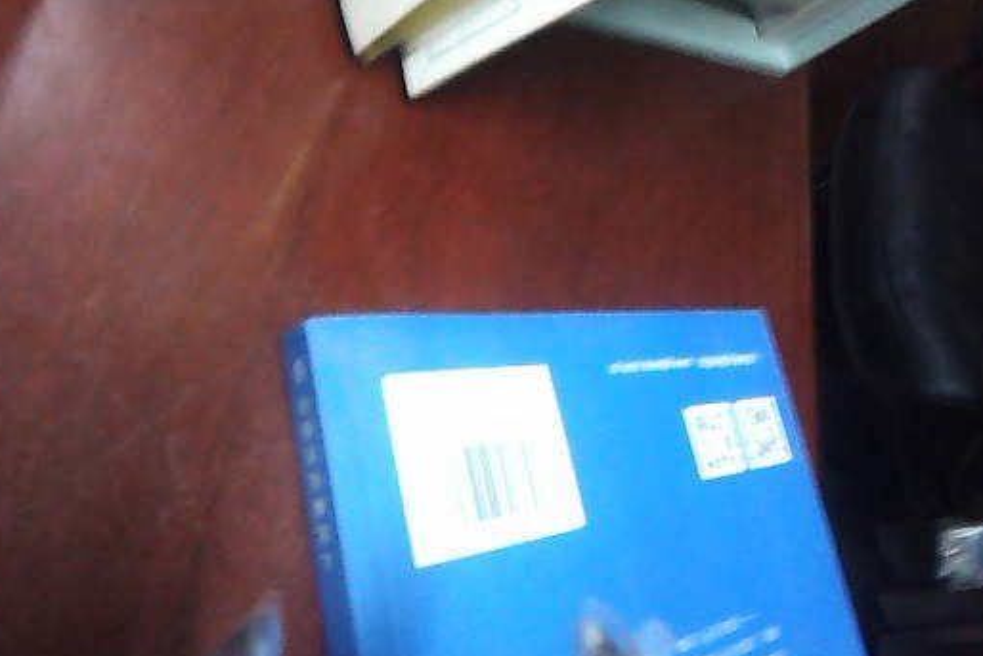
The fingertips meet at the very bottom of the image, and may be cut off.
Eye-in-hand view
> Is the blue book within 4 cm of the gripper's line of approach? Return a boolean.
false
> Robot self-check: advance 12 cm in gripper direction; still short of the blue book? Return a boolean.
false
